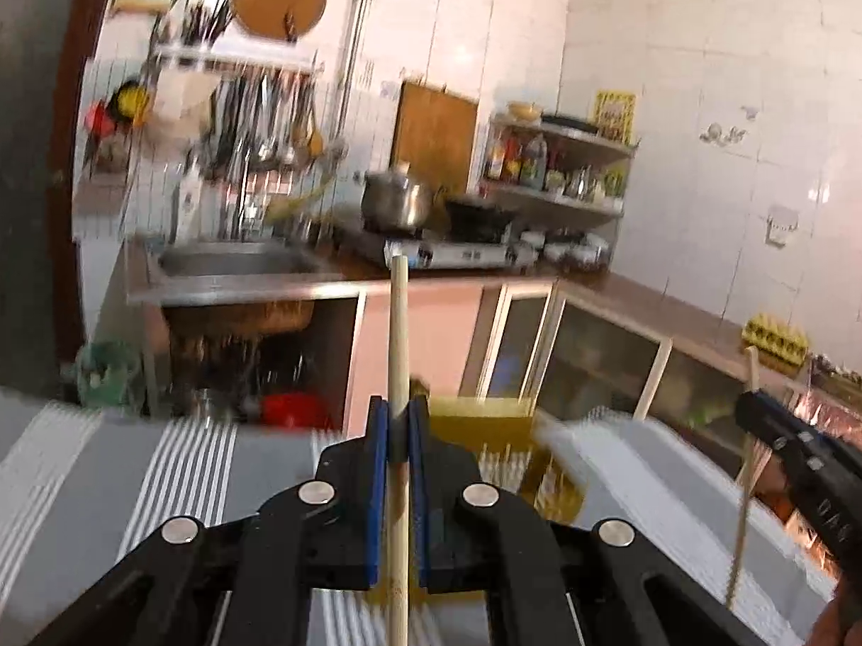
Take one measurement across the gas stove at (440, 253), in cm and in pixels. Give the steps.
True span ≈ 74.5 cm
Edge pixels: (331, 235), (526, 267)
Span in the image = √((526 - 331)² + (267 - 235)²) = 198 px
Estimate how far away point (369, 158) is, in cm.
170.9
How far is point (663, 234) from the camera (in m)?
1.815
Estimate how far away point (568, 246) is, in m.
2.042
